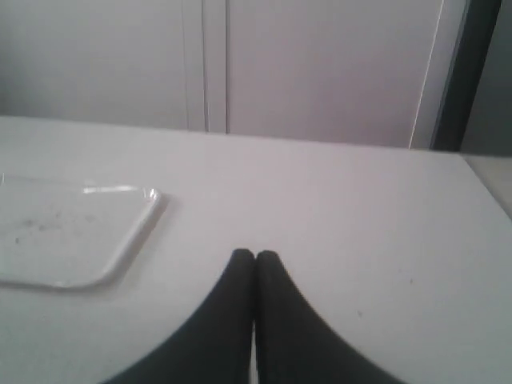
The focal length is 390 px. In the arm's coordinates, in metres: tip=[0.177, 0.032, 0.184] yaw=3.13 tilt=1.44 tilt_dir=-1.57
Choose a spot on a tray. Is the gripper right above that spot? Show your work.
Tray: pixel (73, 228)
Spot straight below the gripper: below the image
Offset right in the image ≈ -0.214 m
Offset up in the image ≈ 0.293 m
Image right, in the arm's axes = (cos(yaw), sin(yaw)) = (cos(3.13), sin(3.13)) = (-1.000, 0.012)
Image up, in the arm's axes = (-sin(yaw), cos(yaw)) = (-0.012, -1.000)
Move = offset right · image right + offset up · image up = -0.214 · (-1.000, 0.012) + 0.293 · (-0.012, -1.000) = (0.210, -0.296) m
Target = tip + move = (0.177, 0.032) + (0.210, -0.296) = (0.387, -0.264) m
Distance to move = √(0.210² + (-0.296)²) = 0.363 m
Lined up (within 0.02 m)? 0.363 ≥ 0.02, so no
